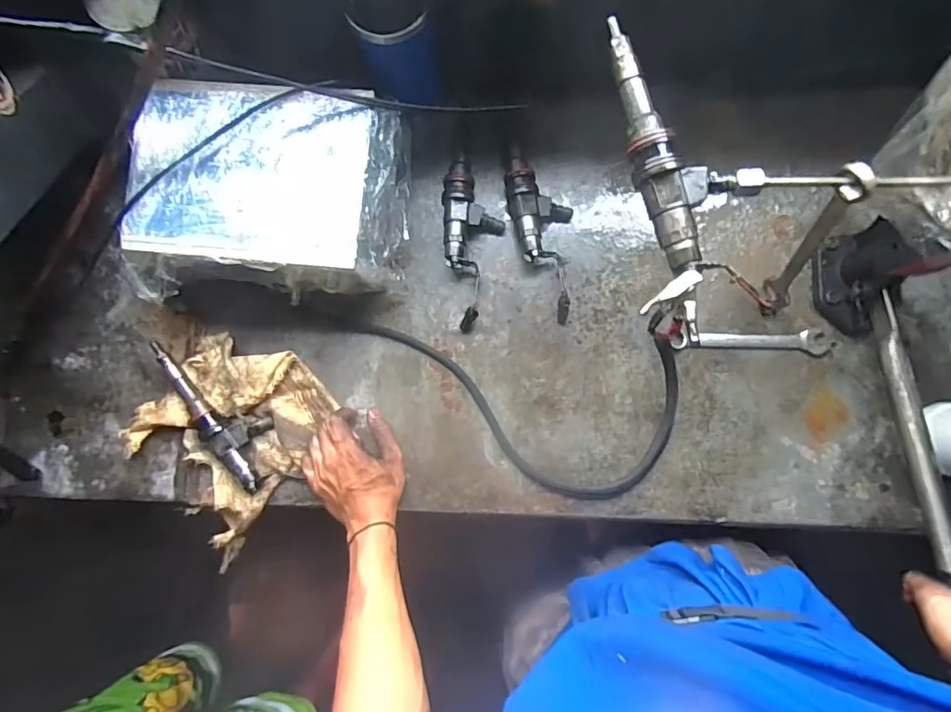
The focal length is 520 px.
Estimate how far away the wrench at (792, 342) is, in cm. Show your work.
Opposite edges: (669, 337), (833, 345)
Real size parallel to the image plane ≈ 19.2 cm
Size in the image = √((833 − 669)² + (345 − 337)²) = 164 px
Depth = focal length × real size ÷ size in the image = 520 × 19.2 ÷ 164 = 60.9 cm
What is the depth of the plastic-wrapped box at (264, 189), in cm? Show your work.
Opposite edges: (126, 189), (410, 189)
Real size parallel to the image plane ≈ 32.5 cm
Size in the image = 410 − 126 = 284 px
Depth = focal length × real size ÷ size in the image = 520 × 32.5 ÷ 284 = 59.5 cm
